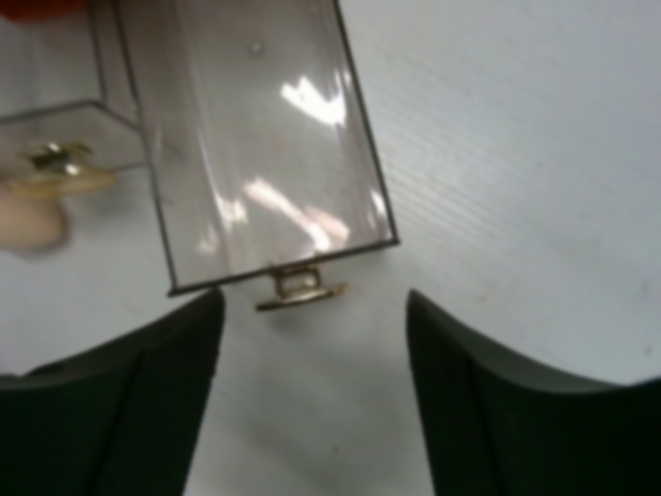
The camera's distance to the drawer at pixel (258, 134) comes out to 20.0 centimeters.
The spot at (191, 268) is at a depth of 20.0 centimeters.
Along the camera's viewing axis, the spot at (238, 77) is 20.2 centimeters out.
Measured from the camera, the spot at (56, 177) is 16.5 centimeters away.
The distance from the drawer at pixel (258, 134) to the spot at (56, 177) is 8.9 centimeters.
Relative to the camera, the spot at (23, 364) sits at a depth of 20.5 centimeters.
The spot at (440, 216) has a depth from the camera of 19.2 centimeters.
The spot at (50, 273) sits 20.6 centimeters from the camera.
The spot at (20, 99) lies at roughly 21.1 centimeters from the camera.
